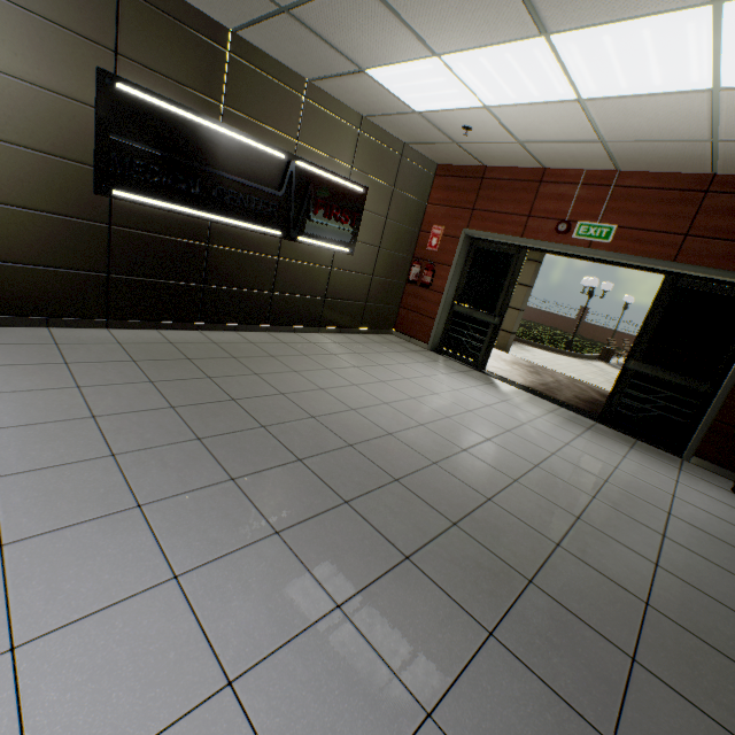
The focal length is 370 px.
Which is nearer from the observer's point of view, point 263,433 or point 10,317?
point 263,433

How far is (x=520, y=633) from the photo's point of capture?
1.71 meters

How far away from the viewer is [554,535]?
2482 millimetres

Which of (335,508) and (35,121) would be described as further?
(35,121)

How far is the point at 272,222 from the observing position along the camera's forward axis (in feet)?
16.2

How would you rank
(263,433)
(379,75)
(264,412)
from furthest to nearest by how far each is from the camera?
(379,75), (264,412), (263,433)

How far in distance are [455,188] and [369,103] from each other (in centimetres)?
236

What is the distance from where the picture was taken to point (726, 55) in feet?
8.18

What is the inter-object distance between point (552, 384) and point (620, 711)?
19.8ft

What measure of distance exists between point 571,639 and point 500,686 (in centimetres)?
53

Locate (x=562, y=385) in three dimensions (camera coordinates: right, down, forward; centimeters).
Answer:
(370, 34, 699)

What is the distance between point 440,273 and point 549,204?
2.04 m

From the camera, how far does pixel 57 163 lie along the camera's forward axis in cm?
334

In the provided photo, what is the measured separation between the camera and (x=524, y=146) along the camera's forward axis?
4949 mm

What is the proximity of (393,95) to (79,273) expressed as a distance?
4037 millimetres

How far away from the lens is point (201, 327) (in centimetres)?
482

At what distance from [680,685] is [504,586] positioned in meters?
0.79

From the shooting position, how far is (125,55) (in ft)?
11.1

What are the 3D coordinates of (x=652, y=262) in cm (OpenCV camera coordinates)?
(367, -135, 473)

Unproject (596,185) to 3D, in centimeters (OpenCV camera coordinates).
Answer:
(319, -253, 512)

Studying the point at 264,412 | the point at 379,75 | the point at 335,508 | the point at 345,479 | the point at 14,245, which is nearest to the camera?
the point at 335,508

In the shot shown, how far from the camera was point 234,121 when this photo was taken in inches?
166

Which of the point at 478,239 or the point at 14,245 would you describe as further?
the point at 478,239
